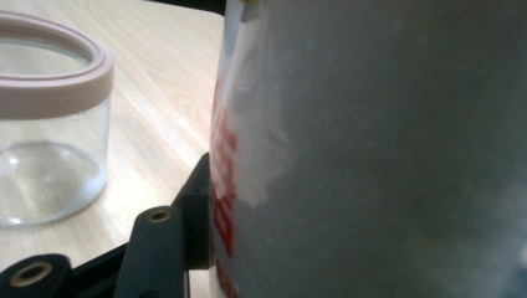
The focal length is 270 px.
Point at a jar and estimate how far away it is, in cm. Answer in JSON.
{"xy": [55, 62], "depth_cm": 15.0}
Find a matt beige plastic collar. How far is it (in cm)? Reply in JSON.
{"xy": [39, 96], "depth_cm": 10.7}
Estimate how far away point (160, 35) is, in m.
0.432
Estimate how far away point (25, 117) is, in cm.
11.0
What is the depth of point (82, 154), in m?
0.146
